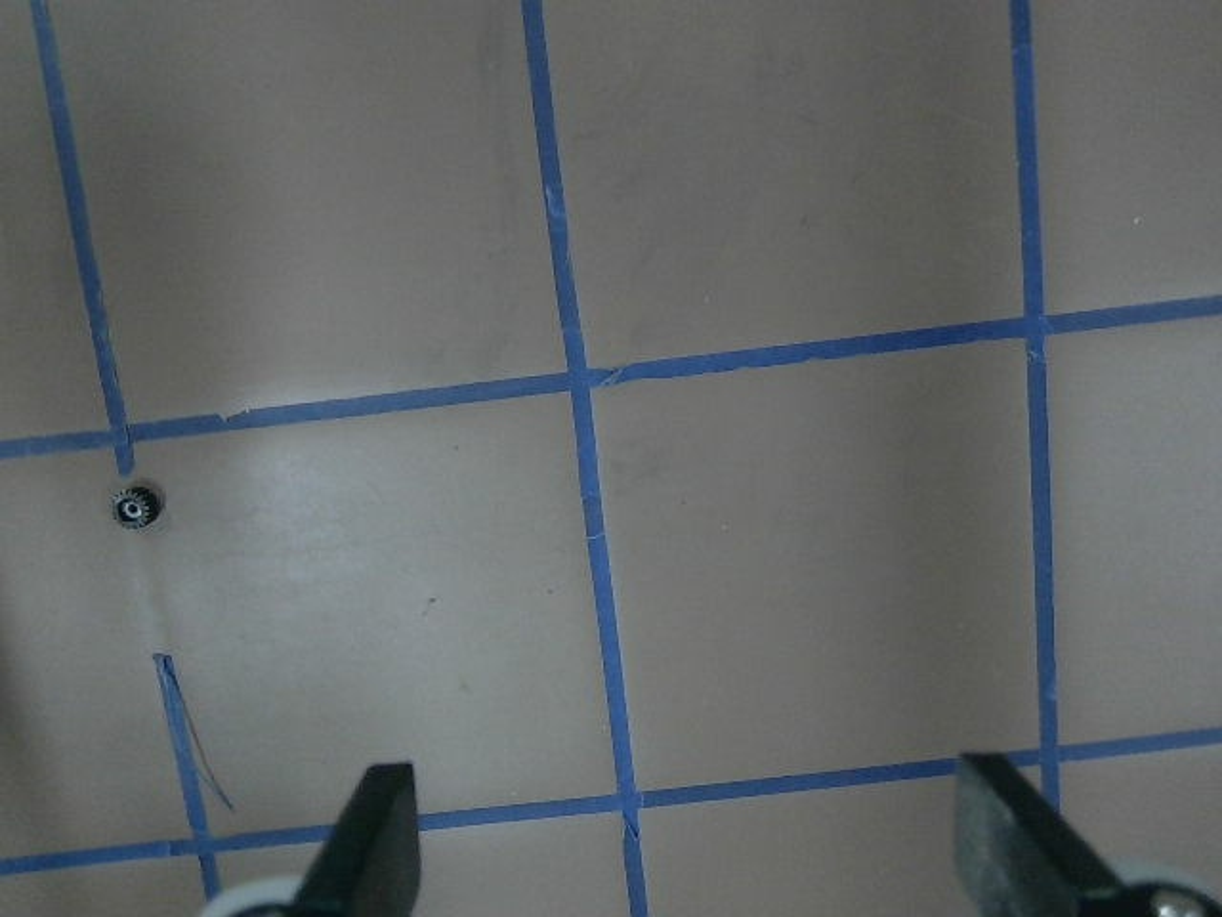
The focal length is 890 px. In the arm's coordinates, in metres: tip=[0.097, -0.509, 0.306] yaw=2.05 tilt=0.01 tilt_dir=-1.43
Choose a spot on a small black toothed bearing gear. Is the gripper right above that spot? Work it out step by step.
Small black toothed bearing gear: pixel (138, 505)
Going straight down, the gripper lands at: (645, 503)
Offset right in the picture ≈ -0.270 m
Offset up in the picture ≈ 0.005 m
Picture right, in the arm's axes = (cos(yaw), sin(yaw)) = (cos(2.05), sin(2.05)) = (-0.461, 0.887)
Picture up, in the arm's axes = (-sin(yaw), cos(yaw)) = (-0.887, -0.461)
Move = offset right · picture right + offset up · picture up = -0.270 · (-0.461, 0.887) + 0.005 · (-0.887, -0.461) = (0.120, -0.242) m
New position = tip + move = (0.097, -0.509) + (0.120, -0.242) = (0.217, -0.751) m
Length of the move = √(0.120² + (-0.242)²) = 0.270 m
Lined up (within 0.02 m)? 0.270 ≥ 0.02, so no
